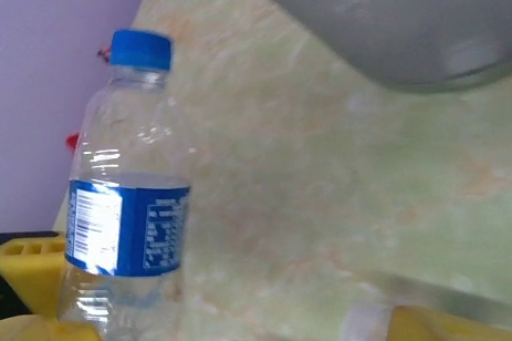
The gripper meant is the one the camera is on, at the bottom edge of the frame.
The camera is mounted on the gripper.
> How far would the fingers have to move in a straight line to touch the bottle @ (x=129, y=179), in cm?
11.4
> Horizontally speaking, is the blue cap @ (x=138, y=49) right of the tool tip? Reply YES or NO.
NO
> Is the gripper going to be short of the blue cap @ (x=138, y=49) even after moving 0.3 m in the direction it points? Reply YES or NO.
NO
